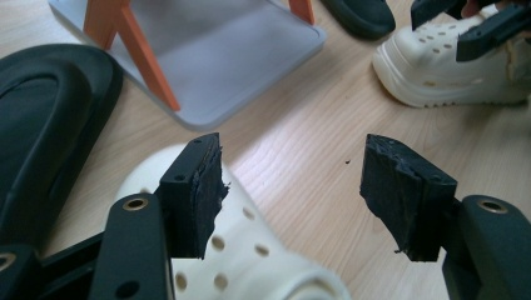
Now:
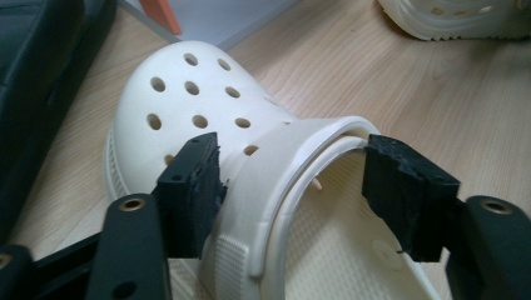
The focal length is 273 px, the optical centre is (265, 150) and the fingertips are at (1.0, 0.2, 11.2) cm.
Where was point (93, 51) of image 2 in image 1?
[97, 129]
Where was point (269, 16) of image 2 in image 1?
[267, 86]
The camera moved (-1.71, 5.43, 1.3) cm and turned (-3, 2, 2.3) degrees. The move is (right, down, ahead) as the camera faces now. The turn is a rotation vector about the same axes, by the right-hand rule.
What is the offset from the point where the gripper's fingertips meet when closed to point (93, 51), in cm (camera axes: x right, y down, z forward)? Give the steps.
Match in image 1: (97, 129)
Lens distortion: small
Corrected for the turn = (97, 129) rotated by (3, -2, -2.3) degrees = (82, 121)
Parallax in y = 121 - 51 = 70 px
Pixels from centre = 121 - 150 = -29 px
Depth = (focal length * move down - pixels from centre * move ahead) / parallax = (273 * 5.43 - (-29) * 1.3) / 70 = (1482.39 - (-37.7)) / 70 = 1520.09 / 70 = 21.7 cm
Right of the camera: about -13.9 cm
Down from the camera: about -7.9 cm
Offset = (right, down, depth) - fingertips = (-13.9, -7.9, 21.7) - (1.0, 0.2, 11.2) = (-14.9, -8.1, 10.5) cm
Between the fingers? no
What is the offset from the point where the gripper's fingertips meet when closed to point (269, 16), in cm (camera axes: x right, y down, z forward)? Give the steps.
Match in image 1: (267, 86)
Lens distortion: small
Corrected for the turn = (267, 86) rotated by (3, -2, -2.3) degrees = (255, 71)
Parallax in y = 71 - 16 = 55 px
Pixels from centre = 71 - 150 = -79 px
Depth = (focal length * move down - pixels from centre * move ahead) / parallax = (273 * 5.43 - (-79) * 1.3) / 55 = (1482.39 - (-102.7)) / 55 = 1585.09 / 55 = 28.8 cm
Right of the camera = (x - centre x) * depth / focal length = (269 - 265) * 28.8 / 273 = 0.4 cm
Down from the camera = (y - centre y) * depth / focal length = (16 - 150) * 28.8 / 273 = -14.1 cm
Offset = (right, down, depth) - fingertips = (0.4, -14.1, 28.8) - (1.0, 0.2, 11.2) = (-0.6, -14.3, 17.6) cm
Between the fingers? no
